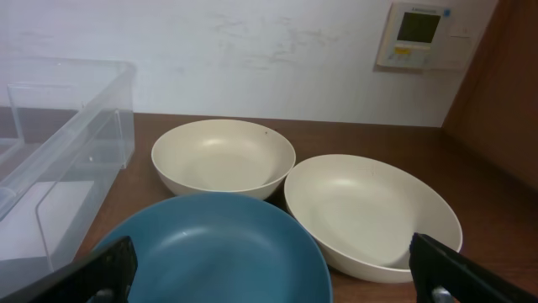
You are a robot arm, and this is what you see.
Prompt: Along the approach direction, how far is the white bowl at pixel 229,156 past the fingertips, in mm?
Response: 346mm

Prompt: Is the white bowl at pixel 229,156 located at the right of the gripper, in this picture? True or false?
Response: False

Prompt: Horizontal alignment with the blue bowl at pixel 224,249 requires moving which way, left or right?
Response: Left

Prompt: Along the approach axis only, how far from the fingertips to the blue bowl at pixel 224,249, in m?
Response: 0.147m

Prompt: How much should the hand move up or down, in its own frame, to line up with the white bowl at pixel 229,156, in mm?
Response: Down 130mm

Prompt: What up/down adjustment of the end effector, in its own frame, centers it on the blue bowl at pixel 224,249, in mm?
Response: Down 144mm

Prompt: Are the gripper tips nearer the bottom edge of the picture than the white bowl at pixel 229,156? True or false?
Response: True

